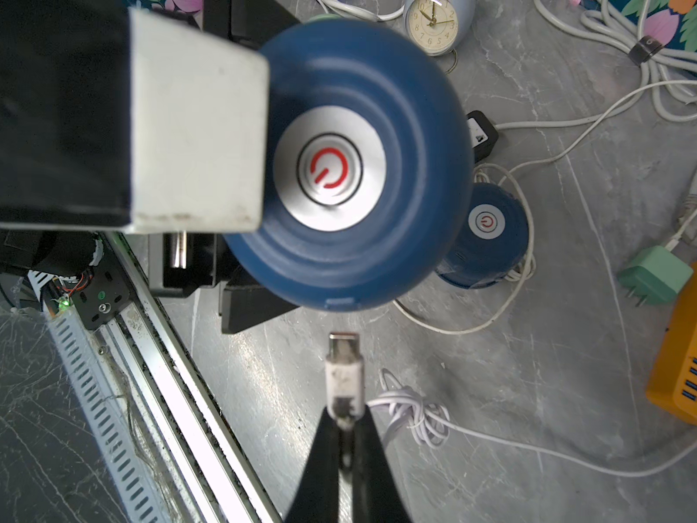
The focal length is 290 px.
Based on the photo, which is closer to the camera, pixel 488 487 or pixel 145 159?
pixel 145 159

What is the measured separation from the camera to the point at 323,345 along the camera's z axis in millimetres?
352

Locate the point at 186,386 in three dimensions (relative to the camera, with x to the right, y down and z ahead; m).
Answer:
(-0.202, 0.144, 0.359)

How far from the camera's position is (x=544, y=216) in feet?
1.200

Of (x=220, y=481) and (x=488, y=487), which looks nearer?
(x=488, y=487)

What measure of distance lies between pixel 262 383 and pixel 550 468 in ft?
1.023

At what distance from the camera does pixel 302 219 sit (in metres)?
0.074

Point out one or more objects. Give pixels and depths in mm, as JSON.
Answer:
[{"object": "charging plug", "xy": [343, 366], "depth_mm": 82}]

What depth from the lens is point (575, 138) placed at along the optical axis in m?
0.385

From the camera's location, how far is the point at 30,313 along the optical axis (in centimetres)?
39.1

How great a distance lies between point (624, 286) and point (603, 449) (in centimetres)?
16.2

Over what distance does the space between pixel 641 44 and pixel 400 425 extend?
0.541 meters

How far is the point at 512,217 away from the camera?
0.252 meters

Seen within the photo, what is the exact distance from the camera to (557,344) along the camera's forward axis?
1.088ft

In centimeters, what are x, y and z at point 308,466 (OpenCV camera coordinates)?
(-1.0, 4.5, 7.0)

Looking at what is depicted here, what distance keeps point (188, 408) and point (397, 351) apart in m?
0.257

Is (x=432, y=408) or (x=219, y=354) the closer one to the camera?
(x=432, y=408)

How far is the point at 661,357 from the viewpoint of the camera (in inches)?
12.41
